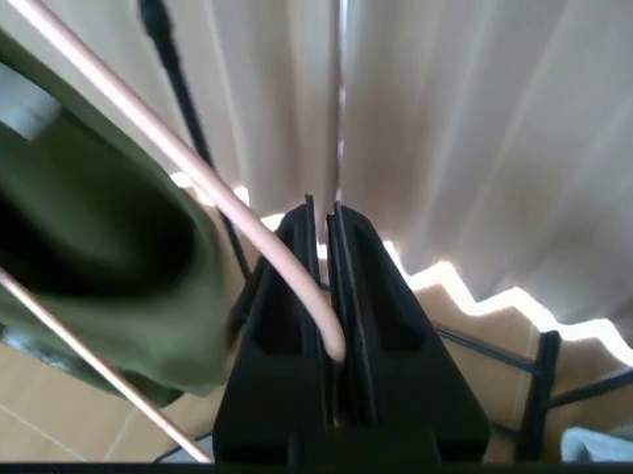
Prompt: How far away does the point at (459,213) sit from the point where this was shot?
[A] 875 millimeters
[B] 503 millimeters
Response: [A] 875 millimeters

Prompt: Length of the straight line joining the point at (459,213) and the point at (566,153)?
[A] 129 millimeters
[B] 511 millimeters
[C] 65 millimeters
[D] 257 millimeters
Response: [D] 257 millimeters

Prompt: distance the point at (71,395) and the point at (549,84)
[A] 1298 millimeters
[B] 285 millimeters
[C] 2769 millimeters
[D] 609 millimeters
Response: [A] 1298 millimeters

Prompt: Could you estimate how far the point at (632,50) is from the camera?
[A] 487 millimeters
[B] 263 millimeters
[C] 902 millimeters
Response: [A] 487 millimeters

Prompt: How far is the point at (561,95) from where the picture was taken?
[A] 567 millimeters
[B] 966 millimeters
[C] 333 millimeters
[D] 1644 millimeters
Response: [A] 567 millimeters

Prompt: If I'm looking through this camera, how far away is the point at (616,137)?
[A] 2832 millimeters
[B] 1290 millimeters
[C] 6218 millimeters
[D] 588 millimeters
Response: [D] 588 millimeters

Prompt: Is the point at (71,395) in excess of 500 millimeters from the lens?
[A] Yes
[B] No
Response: [A] Yes

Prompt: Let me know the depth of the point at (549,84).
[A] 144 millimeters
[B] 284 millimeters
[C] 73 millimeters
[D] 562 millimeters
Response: [D] 562 millimeters

